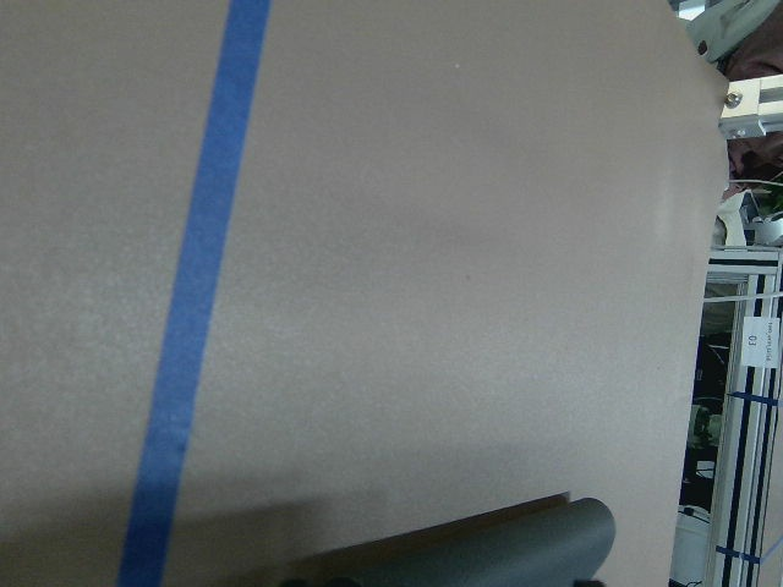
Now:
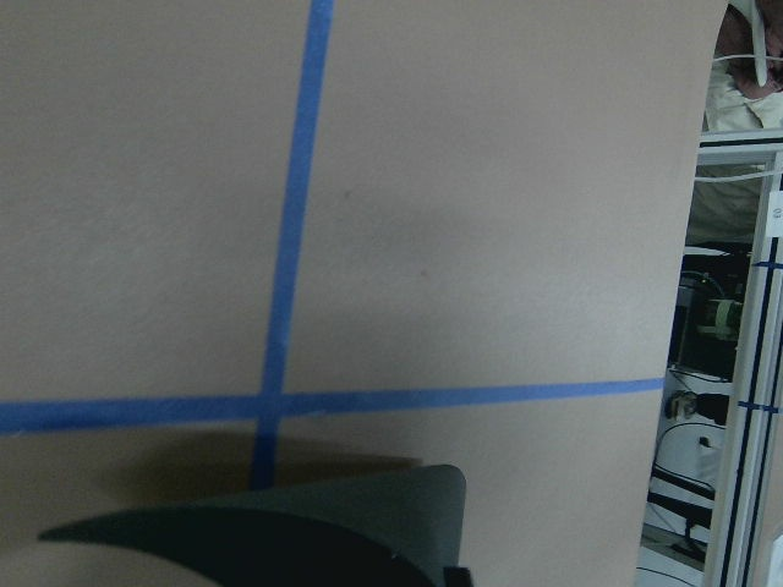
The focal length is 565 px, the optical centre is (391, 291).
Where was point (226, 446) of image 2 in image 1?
out of view
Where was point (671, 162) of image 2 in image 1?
[669, 382]
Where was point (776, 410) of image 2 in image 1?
[757, 560]
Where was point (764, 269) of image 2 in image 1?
[739, 400]
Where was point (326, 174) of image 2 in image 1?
out of view
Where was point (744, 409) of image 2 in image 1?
[722, 555]
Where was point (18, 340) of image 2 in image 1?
out of view
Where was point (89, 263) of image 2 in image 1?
out of view
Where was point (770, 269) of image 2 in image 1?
[746, 401]
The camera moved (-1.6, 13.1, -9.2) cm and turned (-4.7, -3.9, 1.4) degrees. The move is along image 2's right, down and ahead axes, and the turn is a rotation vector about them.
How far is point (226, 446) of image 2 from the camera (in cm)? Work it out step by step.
In image 1: out of view, so can't triangulate
Depth by eye: about 21.7 cm
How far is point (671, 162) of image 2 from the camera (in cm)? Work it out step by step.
In image 1: (669, 382)
Lens distortion: small
Without the rotation = (669, 382) rotated by (4.7, 3.9, -1.4) degrees = (717, 330)
Parallax in y = 330 - 162 = 168 px
Pixels from centre = 330 - 291 = 39 px
Depth = (focal length * move down - pixels from centre * move ahead) / parallax = (565 * 13.1 - 39 * (-9.2)) / 168 = (7401.5 - (-358.8)) / 168 = 7760.3 / 168 = 46.2 cm
